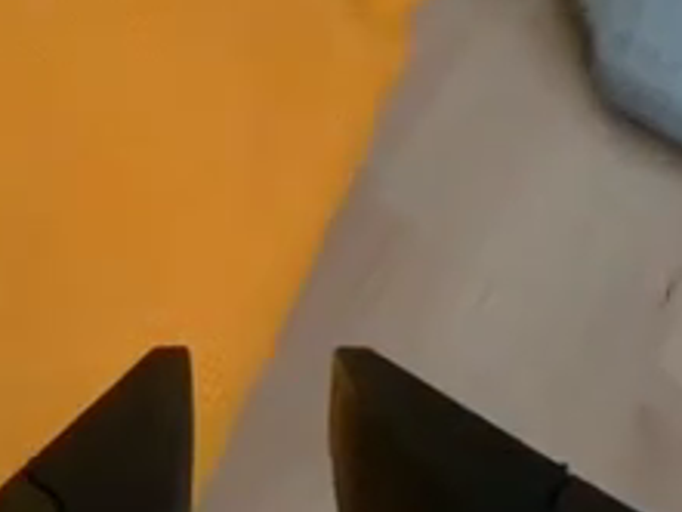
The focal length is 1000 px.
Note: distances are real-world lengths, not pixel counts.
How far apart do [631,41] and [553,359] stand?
0.078 m

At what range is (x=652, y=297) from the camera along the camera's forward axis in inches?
9.45

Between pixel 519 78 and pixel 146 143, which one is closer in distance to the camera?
pixel 146 143

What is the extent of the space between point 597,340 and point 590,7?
79 millimetres

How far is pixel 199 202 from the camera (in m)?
0.187

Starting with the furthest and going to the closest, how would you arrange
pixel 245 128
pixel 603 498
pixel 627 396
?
pixel 627 396
pixel 245 128
pixel 603 498

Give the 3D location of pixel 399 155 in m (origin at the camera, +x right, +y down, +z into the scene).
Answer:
(0.011, -0.021, 0.217)

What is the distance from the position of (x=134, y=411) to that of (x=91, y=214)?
3.77 inches

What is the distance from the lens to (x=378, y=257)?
207 millimetres

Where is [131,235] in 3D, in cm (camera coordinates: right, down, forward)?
(-3.9, -0.4, 17.9)

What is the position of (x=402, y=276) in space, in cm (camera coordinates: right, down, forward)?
(1.2, 0.4, 20.9)

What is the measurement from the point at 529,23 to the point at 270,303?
0.103 m

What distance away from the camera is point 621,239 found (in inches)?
9.48

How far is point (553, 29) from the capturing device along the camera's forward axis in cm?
24.9

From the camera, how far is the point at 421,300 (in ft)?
0.687

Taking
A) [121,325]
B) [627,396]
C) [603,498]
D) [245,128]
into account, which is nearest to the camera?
[603,498]

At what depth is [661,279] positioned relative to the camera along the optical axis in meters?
0.243

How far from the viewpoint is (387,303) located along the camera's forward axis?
0.675 ft

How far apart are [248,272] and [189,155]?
2.5 cm

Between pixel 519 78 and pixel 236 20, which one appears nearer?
pixel 236 20

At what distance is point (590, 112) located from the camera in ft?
0.811

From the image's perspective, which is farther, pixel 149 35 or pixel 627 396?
pixel 627 396
